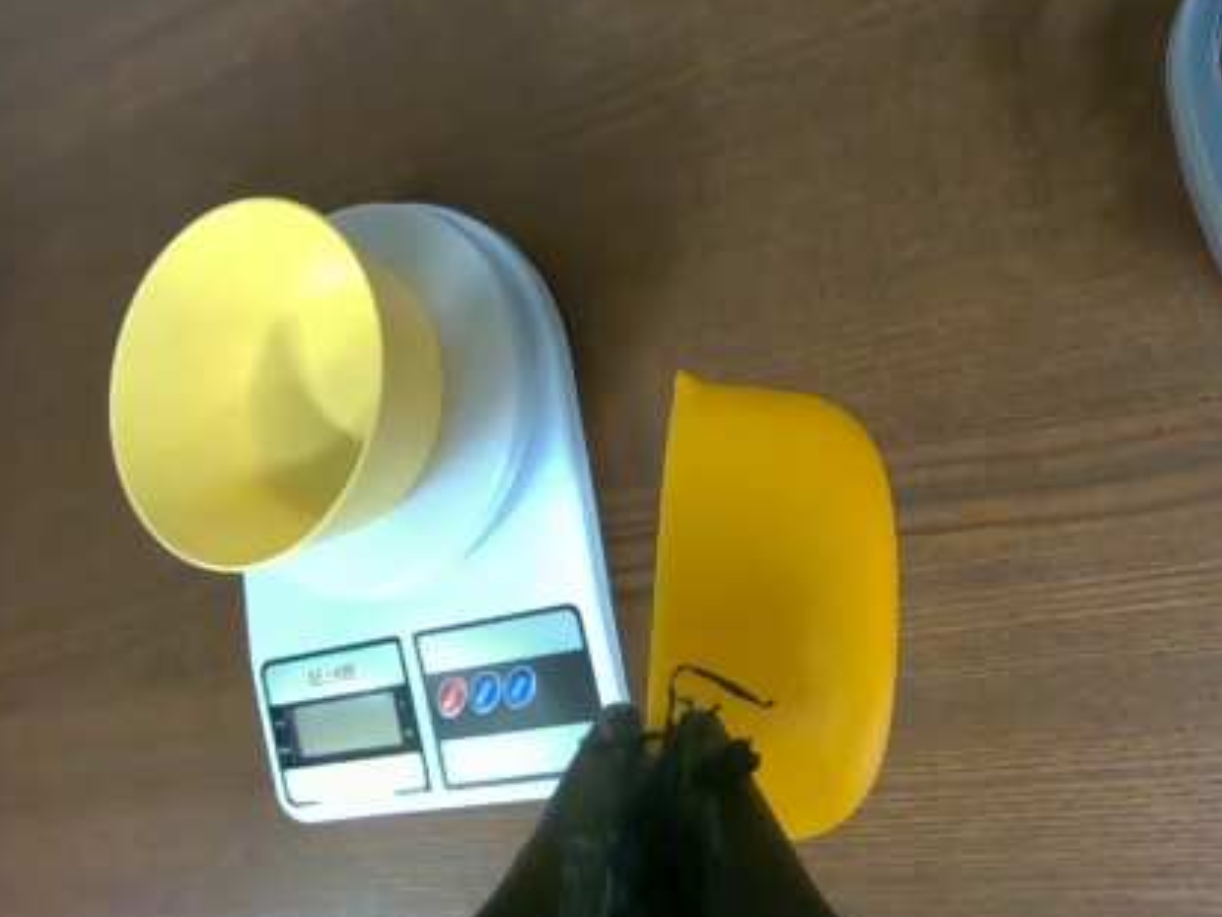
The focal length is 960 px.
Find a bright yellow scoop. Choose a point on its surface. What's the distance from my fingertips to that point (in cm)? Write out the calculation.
Where the fingertips would meet: at (667, 756), depth ~ 9.5 cm
Bright yellow scoop: at (779, 593), depth ~ 11.2 cm
Ahead = object depth - fingertip depth = 11.2 - 9.5 = 1.7 cm
Right of the fingertips ~ 1.3 cm
Down from the fingertips ~ -1.3 cm
Total distance = sqrt(ahead**2 + right**2 + down**2) = sqrt(1.7**2 + 1.3**2 + (-1.3)**2) = 2.5 cm
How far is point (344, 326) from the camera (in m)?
0.344
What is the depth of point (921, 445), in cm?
30.0
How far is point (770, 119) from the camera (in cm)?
33.4
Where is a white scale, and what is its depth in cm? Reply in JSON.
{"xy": [436, 670], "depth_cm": 33.7}
